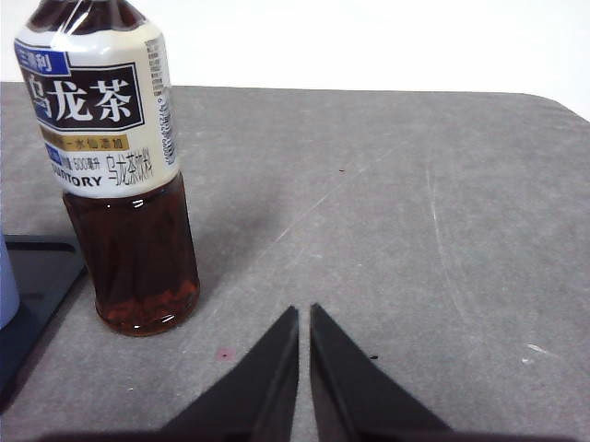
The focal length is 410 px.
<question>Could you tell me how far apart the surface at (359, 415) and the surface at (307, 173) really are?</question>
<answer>They're about 38.3 cm apart.</answer>
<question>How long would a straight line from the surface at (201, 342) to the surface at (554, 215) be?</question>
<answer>Straight line: 34.1 cm.</answer>
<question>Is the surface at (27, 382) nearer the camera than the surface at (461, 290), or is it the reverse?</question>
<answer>That would be the surface at (27, 382).</answer>
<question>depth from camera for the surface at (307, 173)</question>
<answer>About 44.4 cm.</answer>
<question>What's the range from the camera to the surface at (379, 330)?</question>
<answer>The depth is 27.0 cm.</answer>
